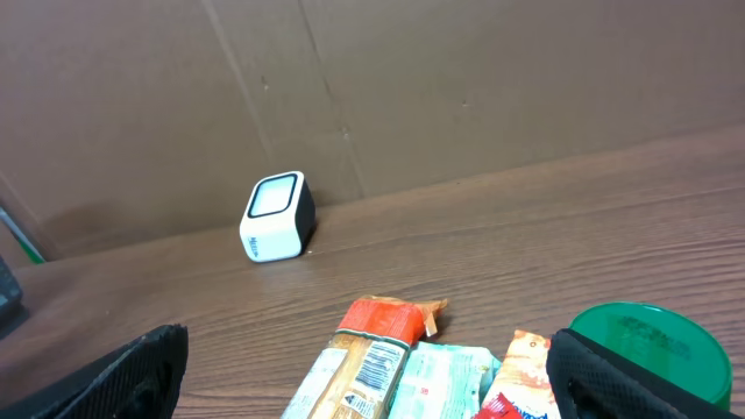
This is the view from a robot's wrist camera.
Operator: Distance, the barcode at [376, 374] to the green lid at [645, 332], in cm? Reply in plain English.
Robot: Around 17.2 cm, point to point.
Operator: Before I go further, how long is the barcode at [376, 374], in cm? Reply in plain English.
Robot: That's around 3.6 cm.
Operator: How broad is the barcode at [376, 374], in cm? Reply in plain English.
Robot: It measures about 2.6 cm.
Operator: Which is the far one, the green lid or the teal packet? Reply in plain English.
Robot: The teal packet is more distant.
